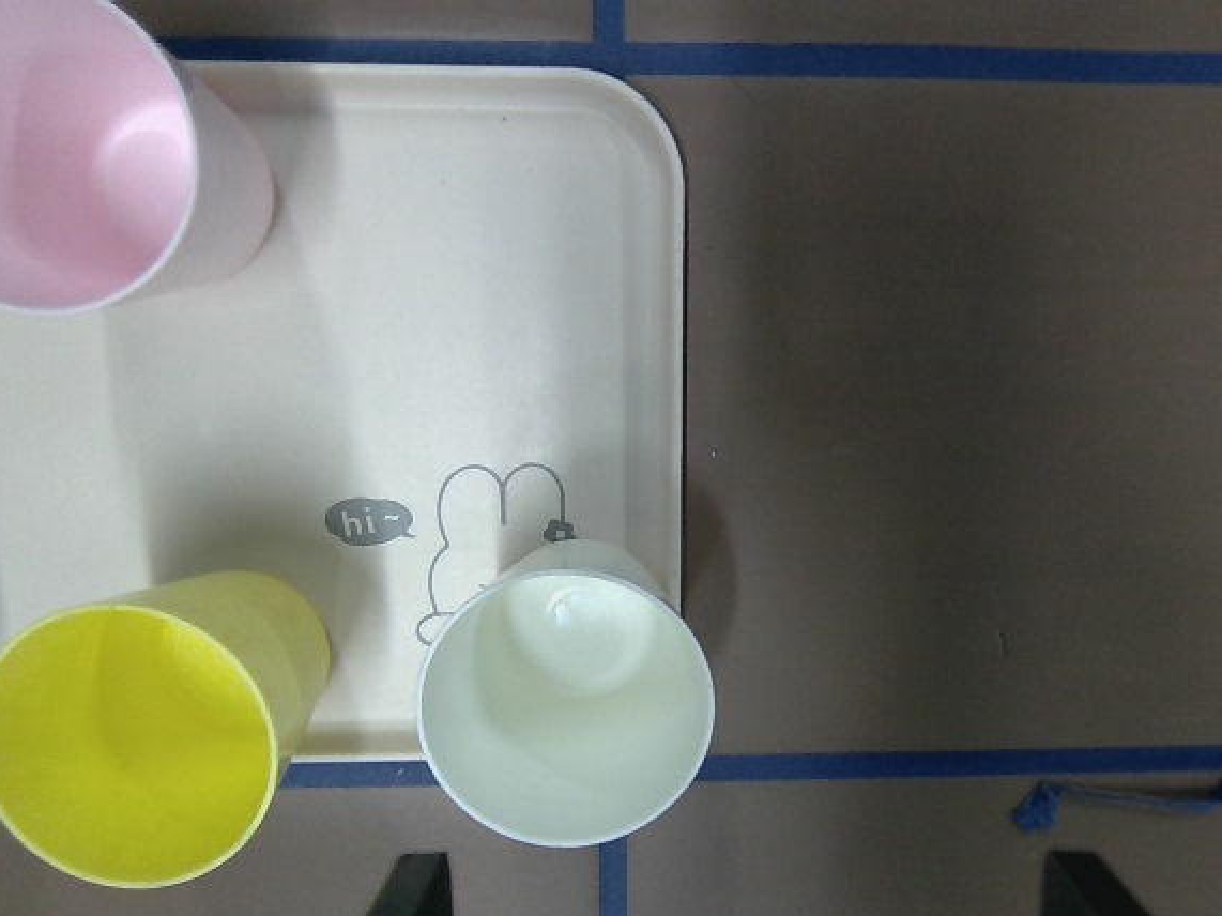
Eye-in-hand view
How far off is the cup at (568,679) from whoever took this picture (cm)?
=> 30.5
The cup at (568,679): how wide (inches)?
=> 3.3
